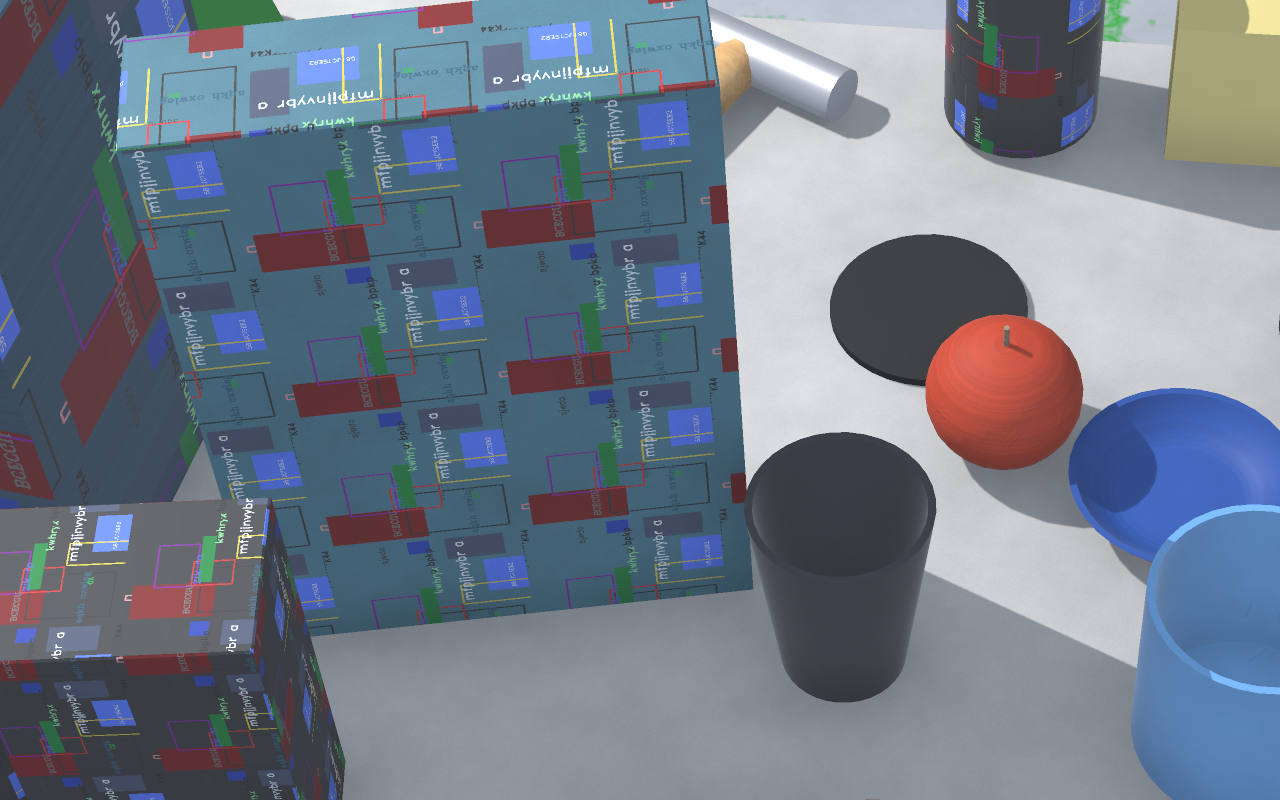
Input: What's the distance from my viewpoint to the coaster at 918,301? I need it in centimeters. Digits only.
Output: 119.5
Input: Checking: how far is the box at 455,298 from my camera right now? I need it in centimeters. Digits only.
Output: 95.9
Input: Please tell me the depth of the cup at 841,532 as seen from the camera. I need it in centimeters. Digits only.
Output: 106.7
